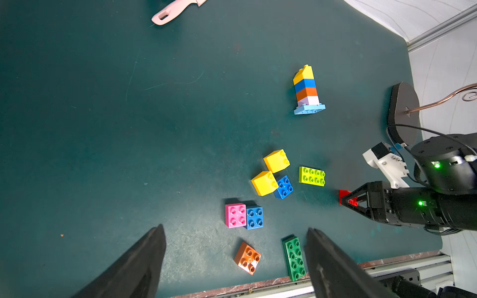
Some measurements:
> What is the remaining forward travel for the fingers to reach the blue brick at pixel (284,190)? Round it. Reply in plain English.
Ignoring sideways offset, the blue brick at pixel (284,190) is ahead of the fingertips along the approach axis by 18cm.
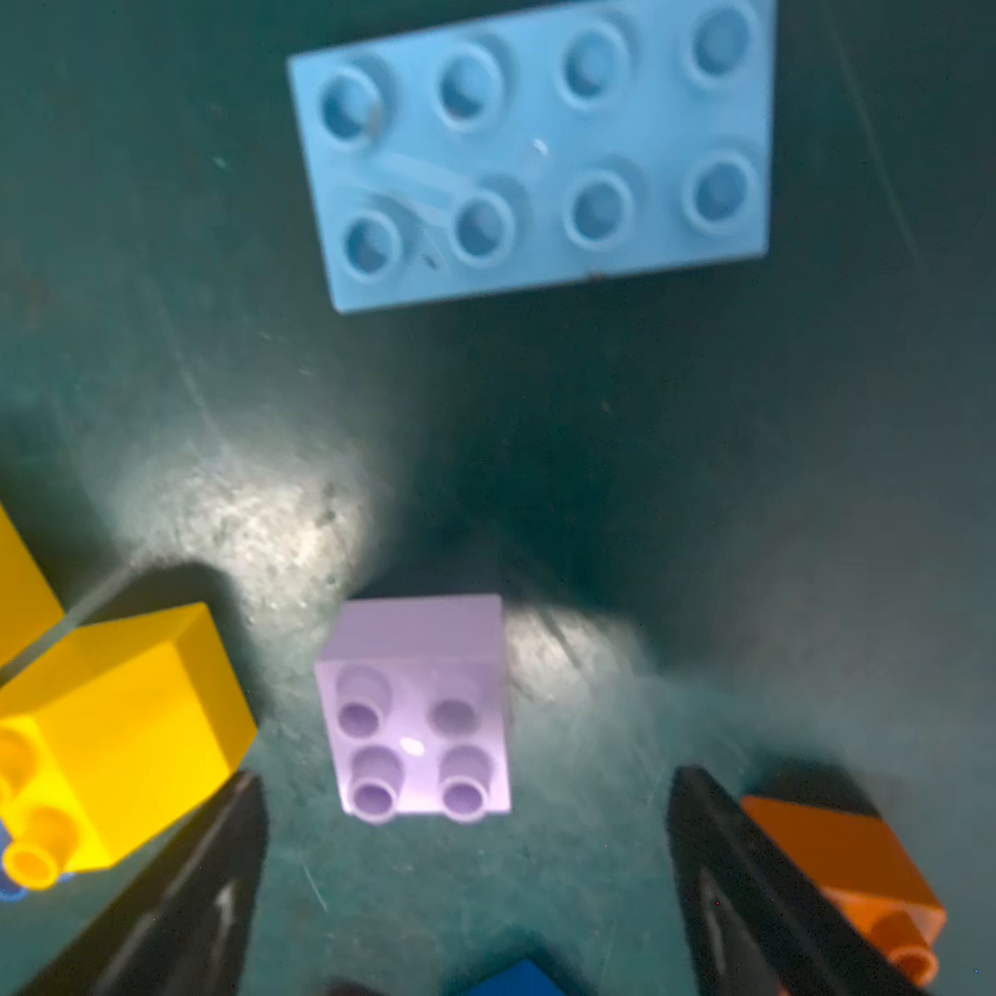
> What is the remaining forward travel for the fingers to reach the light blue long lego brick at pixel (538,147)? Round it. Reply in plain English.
Ignoring sideways offset, the light blue long lego brick at pixel (538,147) is ahead of the fingertips along the approach axis by 3cm.
